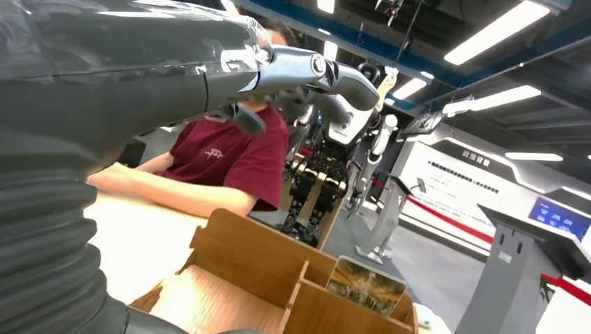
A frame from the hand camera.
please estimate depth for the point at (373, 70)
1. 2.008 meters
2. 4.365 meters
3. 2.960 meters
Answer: 1
